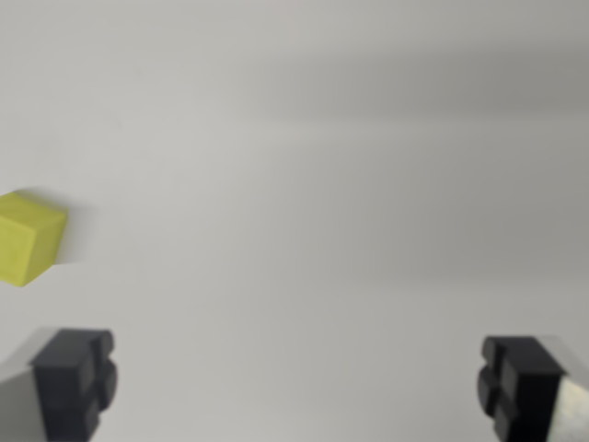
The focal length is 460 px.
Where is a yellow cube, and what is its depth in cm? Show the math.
Pixel: (31, 226)
Opposite edges: (33, 201), (33, 279)
Size in the image = 279 - 201 = 78 px
Physical size ≈ 7.0 cm
Distance = focal length * physical size / size in the image = 460 * 7.0 / 78 = 41.3 cm
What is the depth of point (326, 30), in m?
0.379
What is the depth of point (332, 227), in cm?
41.7
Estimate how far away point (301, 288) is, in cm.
43.1
